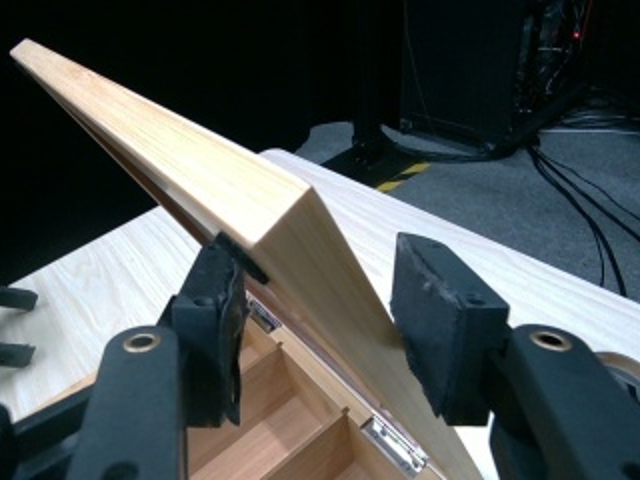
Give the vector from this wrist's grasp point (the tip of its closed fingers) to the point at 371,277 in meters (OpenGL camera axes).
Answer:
(0.053, -0.032, -0.345)

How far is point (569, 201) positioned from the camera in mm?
1432

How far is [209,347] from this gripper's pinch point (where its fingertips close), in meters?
0.046

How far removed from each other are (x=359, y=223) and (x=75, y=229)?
0.950 meters

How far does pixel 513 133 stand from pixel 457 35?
40.4cm

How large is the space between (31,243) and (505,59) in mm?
1536

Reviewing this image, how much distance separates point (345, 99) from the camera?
1800 mm

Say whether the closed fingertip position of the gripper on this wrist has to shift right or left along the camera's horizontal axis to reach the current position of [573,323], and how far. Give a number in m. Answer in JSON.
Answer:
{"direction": "right", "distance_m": 0.213}

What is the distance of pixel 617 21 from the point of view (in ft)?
5.475

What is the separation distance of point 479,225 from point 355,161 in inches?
21.92

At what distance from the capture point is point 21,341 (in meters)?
0.450

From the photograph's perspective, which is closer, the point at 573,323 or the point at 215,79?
the point at 573,323

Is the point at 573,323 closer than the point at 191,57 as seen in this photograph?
Yes

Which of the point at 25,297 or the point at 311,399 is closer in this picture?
the point at 311,399

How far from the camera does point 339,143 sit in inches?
71.19

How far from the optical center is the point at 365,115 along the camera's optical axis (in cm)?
159.0

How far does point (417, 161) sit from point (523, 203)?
418 mm

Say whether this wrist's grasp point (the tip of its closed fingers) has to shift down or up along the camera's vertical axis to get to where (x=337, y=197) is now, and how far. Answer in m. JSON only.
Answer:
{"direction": "up", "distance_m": 0.063}

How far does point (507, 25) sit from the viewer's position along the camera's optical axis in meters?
1.402

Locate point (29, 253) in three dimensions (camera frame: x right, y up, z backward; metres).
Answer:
(-0.767, -0.034, -1.081)

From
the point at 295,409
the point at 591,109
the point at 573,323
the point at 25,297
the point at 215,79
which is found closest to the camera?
the point at 295,409

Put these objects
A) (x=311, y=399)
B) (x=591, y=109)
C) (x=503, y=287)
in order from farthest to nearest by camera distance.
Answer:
(x=591, y=109) → (x=503, y=287) → (x=311, y=399)

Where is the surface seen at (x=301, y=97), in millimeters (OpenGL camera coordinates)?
(-73, 535, -1623)

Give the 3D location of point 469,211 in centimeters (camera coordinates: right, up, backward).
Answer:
(48.0, 9.4, -145.5)

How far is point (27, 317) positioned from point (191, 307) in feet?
1.723

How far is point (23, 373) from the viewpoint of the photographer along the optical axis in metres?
0.415

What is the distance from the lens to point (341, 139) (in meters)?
1.829
